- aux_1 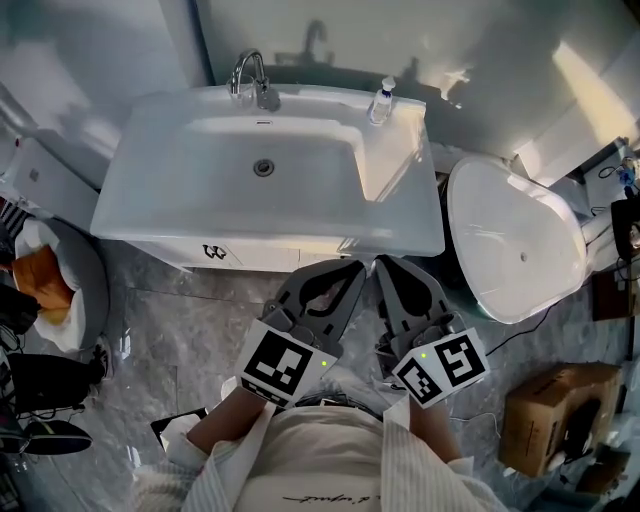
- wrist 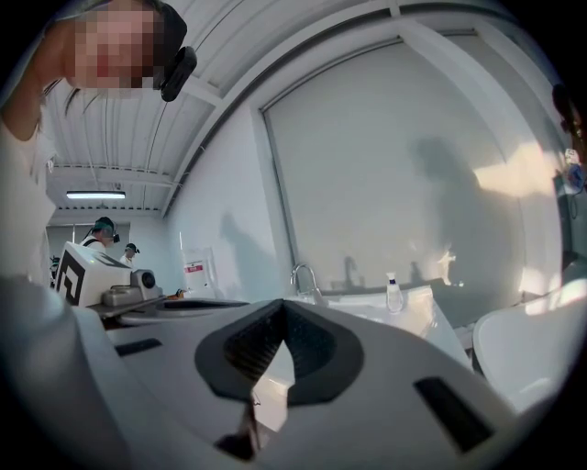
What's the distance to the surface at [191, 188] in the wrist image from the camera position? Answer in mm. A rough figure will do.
It's roughly 1749 millimeters from the lens.
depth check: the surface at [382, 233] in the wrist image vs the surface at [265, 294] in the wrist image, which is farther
The surface at [265, 294] in the wrist image is farther.
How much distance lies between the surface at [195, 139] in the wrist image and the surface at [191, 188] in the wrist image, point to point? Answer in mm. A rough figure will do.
Straight line: 758 millimeters.
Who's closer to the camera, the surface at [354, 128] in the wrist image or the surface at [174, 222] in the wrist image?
The surface at [354, 128] in the wrist image is closest.
